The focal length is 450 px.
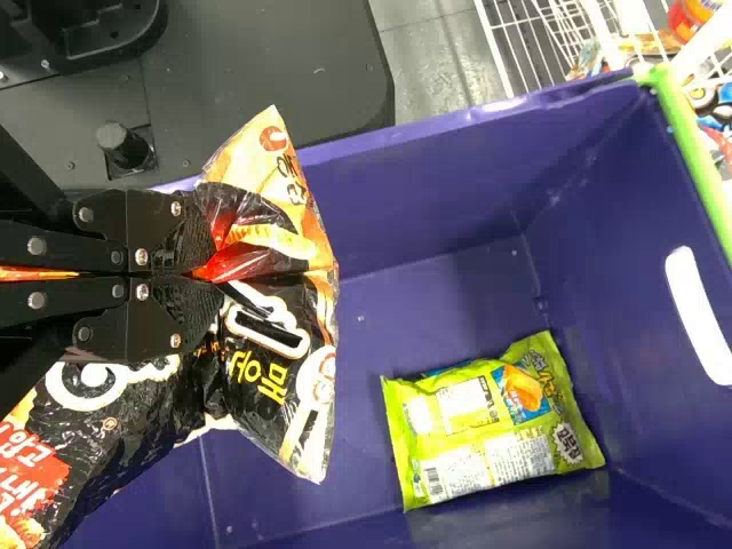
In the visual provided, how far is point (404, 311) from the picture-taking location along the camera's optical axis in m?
0.39

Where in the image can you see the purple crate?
(435, 172)

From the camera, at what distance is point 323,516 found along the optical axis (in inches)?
13.93

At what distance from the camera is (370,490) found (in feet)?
1.17

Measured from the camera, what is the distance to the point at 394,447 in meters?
0.35

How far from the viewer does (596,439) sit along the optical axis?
0.34 m

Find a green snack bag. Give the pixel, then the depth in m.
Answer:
(492, 424), 0.343 m

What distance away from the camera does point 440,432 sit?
0.34 m

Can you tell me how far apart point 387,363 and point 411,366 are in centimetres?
2.0

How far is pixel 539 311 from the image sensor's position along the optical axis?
1.257 ft

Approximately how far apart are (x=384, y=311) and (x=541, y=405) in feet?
0.48

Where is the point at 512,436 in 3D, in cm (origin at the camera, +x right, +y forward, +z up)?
(10.7, 34.0, -12.5)

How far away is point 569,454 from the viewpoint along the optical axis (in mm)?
335

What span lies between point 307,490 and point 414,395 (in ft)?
0.38

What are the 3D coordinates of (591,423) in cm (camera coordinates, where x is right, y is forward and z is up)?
(16.9, 34.4, -11.7)

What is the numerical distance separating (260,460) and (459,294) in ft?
0.71
